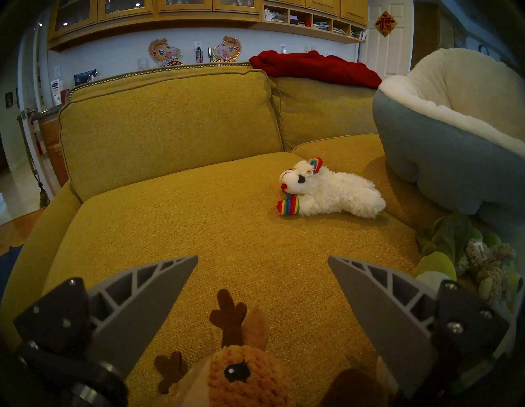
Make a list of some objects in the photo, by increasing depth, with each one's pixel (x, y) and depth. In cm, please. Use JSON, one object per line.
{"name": "orange reindeer plush toy", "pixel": [241, 373], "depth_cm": 8.2}
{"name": "white lamb plush toy", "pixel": [312, 188], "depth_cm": 28.6}
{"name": "yellow sofa", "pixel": [162, 164], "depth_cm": 49.8}
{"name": "red blanket", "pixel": [312, 65], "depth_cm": 65.2}
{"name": "cartoon face decoration", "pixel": [163, 54], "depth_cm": 150.0}
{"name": "cartoon face decoration", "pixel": [230, 49], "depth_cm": 172.2}
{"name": "red diamond door decoration", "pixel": [385, 23], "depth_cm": 184.6}
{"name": "white door", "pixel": [391, 55], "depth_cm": 198.0}

